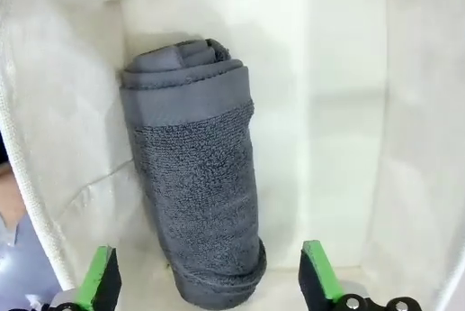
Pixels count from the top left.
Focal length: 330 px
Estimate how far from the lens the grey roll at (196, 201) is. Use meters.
around 0.200 meters
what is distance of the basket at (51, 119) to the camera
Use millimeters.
around 162 millimeters
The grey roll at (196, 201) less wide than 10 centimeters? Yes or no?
yes
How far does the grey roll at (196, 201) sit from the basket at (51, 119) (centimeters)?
around 9.8 centimeters
